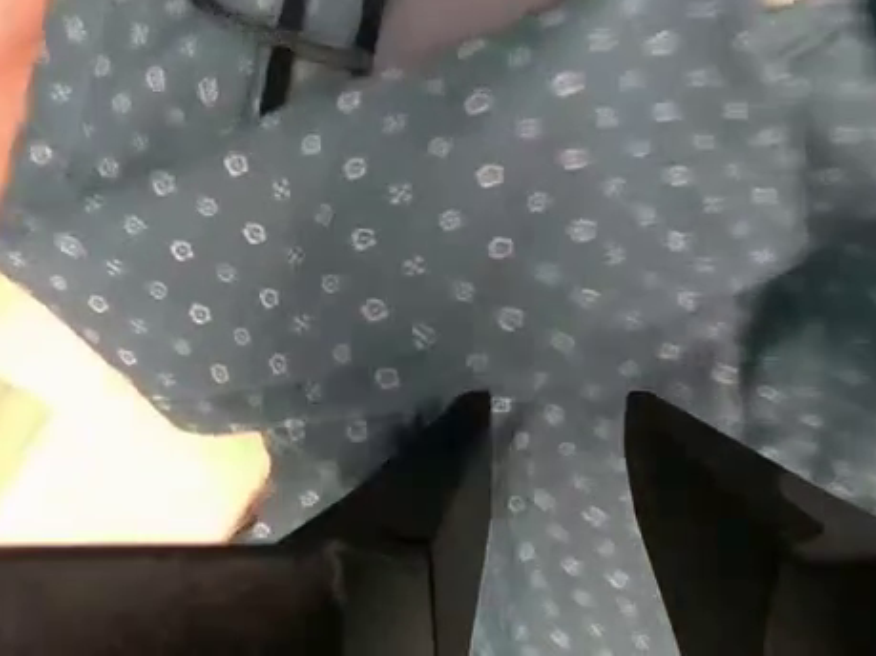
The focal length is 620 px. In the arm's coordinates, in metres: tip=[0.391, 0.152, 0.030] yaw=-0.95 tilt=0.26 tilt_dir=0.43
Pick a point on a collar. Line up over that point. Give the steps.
Collar: pixel (552, 378)
Going straight down, the gripper lands at: (555, 407)
Gap right in the image ≈ -0.001 m
Gap up in the image ≈ 0.006 m
Image right, in the arm's axes = (cos(yaw), sin(yaw)) = (cos(-0.95), sin(-0.95)) = (0.582, -0.813)
Image up, in the arm's axes = (-sin(yaw), cos(yaw)) = (0.813, 0.582)
Move = gap right × image right + gap up × image up = -0.001 × (0.582, -0.813) + 0.006 × (0.813, 0.582) = (0.004, 0.004) m
Target = tip + move = (0.391, 0.152) + (0.004, 0.004) = (0.395, 0.156) m
Length of the move = √(0.004² + 0.004²) = 0.006 m
Lined up before the move (within 0.02 m)? 0.006 < 0.02, so yes
